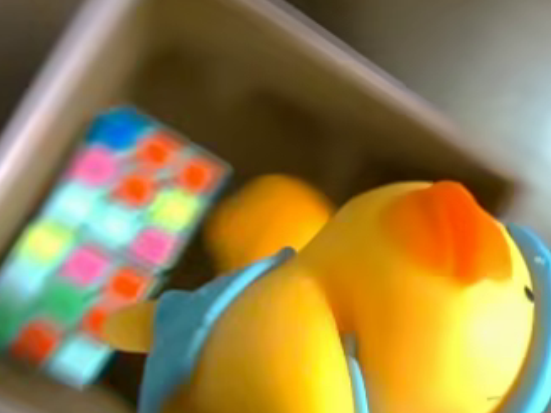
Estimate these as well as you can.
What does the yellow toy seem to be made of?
It seems to be made of smooth plastic or rubber.
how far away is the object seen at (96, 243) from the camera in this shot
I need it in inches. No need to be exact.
10 inches
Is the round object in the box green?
No, it's orange.
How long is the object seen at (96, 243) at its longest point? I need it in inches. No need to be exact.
5 inches
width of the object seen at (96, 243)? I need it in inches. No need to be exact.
2 inches
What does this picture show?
A shiny yellow duck-like toy with an orange beak and blue parts is close to the camera, with an open box behind it holding a round orange object and something covered in colorful squares.
